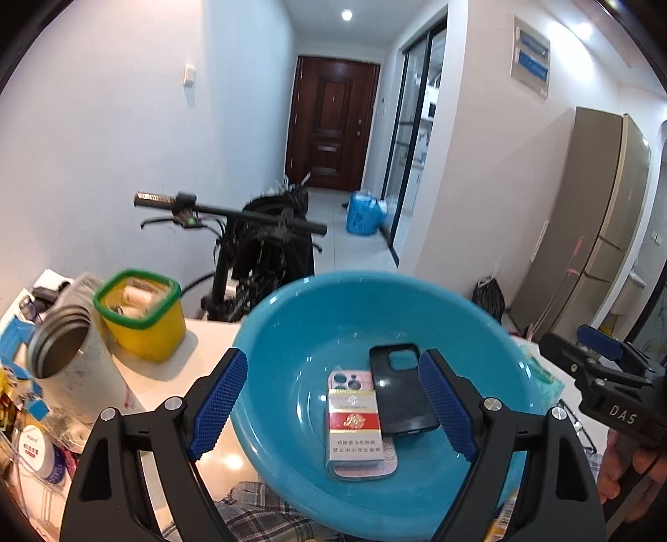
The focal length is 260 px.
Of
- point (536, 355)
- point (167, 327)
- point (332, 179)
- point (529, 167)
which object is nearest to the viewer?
point (167, 327)

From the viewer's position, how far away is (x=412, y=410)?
0.256 m

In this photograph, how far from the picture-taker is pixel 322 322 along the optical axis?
343 mm

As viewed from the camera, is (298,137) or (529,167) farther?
(298,137)

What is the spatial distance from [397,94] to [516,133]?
173.9cm

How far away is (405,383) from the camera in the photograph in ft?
0.969

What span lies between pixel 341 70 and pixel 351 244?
2.665 metres

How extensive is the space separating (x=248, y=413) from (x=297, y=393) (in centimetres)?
11.9

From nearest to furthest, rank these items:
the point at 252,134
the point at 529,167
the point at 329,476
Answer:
the point at 329,476, the point at 529,167, the point at 252,134

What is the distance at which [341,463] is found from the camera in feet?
0.662

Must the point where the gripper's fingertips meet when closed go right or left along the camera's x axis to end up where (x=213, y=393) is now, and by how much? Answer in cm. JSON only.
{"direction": "left", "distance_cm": 4.0}

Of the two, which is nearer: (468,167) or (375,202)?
(468,167)

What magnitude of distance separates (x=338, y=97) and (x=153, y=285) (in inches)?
147.82

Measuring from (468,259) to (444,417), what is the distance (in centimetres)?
162.9

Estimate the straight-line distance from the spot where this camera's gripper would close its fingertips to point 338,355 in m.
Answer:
0.224

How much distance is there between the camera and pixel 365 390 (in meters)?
0.294

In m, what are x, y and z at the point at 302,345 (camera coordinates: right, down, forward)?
(-0.039, 0.081, 0.319)

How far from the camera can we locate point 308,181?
3.686 m

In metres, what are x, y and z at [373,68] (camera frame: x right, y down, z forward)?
(0.572, -3.033, 2.679)

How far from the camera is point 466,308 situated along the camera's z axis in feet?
1.089

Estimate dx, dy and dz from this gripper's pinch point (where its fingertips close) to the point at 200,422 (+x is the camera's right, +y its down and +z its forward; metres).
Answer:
(-0.040, 0.008, -0.069)

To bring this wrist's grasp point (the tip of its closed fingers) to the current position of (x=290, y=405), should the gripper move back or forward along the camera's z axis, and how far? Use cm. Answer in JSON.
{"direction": "forward", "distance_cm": 13.4}

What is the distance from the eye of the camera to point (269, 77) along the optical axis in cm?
174.6

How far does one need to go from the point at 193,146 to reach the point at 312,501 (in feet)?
4.231

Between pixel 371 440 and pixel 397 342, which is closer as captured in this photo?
pixel 371 440

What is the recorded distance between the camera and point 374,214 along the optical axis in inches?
96.26

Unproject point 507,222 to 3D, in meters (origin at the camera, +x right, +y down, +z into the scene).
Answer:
(1.093, -0.373, 1.313)
